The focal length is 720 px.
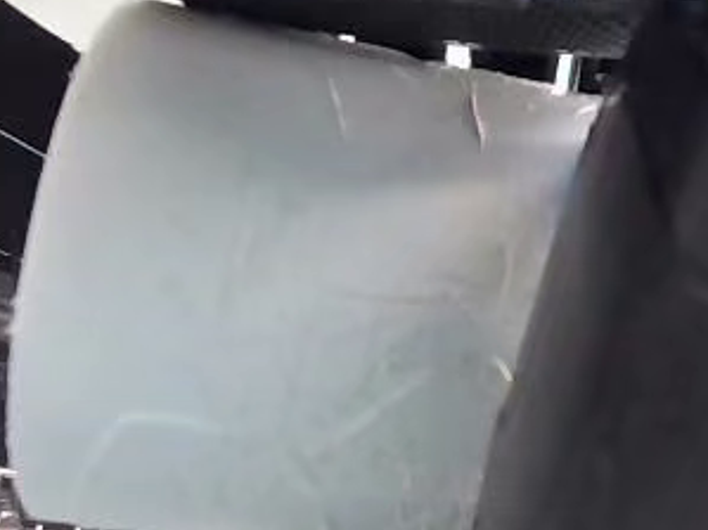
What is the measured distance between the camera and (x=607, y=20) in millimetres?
67

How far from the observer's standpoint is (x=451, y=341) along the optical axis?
79 mm

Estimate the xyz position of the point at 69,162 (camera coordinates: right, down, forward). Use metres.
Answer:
(-0.029, -0.011, 0.086)

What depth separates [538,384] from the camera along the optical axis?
63 mm

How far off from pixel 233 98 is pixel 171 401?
33 mm

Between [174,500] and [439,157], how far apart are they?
0.160ft

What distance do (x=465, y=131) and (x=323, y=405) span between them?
34mm

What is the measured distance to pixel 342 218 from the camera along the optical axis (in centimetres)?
8.0

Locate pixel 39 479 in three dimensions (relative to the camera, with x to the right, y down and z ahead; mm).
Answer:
(-33, 23, 92)

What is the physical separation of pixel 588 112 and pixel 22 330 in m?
0.066

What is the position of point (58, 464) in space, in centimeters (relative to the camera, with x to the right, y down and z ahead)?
(-3.1, 2.2, 9.0)

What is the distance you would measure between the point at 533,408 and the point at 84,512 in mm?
56

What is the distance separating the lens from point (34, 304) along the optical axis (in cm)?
8.6

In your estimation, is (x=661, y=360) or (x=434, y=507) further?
(x=434, y=507)

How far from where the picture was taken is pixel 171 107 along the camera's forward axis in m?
0.084

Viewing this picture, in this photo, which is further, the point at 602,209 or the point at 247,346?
the point at 247,346

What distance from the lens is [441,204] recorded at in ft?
0.257

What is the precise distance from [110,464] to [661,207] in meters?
0.067

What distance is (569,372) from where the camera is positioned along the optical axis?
58mm

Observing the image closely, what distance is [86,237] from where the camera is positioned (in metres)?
0.085

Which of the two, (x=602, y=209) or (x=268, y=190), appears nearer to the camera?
(x=602, y=209)
